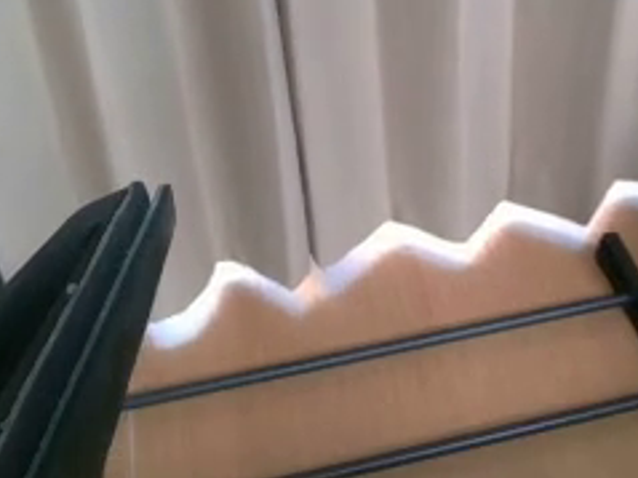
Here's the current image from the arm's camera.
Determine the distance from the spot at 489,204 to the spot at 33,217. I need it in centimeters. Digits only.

60.4

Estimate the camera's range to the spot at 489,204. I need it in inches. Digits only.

48.8

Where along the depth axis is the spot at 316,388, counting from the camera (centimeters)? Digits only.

113.4

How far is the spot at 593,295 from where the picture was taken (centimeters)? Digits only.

119.5

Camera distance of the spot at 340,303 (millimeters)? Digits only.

1231

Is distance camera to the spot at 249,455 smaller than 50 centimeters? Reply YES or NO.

NO

